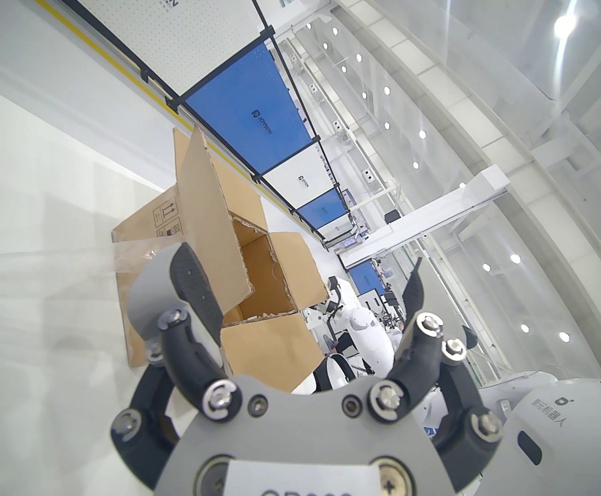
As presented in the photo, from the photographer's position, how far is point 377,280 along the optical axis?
6389mm

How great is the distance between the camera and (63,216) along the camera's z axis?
0.318 meters

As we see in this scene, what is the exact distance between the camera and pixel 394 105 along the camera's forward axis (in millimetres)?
6160

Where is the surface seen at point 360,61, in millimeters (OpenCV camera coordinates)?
(1615, -5551, 6430)

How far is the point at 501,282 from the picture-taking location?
580.9 centimetres

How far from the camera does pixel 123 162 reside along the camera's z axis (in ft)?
4.186

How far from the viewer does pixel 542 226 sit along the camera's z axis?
13.471 feet

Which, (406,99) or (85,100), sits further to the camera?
(406,99)

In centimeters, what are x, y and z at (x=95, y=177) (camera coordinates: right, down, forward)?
(-39.4, -13.2, 39.7)

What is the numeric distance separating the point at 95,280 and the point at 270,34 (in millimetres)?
2460

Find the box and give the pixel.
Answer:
(211, 212)

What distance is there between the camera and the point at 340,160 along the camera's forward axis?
712.0 cm

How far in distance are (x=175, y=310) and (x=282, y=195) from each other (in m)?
4.038

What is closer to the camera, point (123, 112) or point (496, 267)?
point (123, 112)

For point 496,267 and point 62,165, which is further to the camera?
point 496,267

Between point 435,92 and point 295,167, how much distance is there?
4.239 meters

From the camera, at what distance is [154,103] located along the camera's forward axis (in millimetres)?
1832

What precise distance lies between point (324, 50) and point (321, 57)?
20.6cm
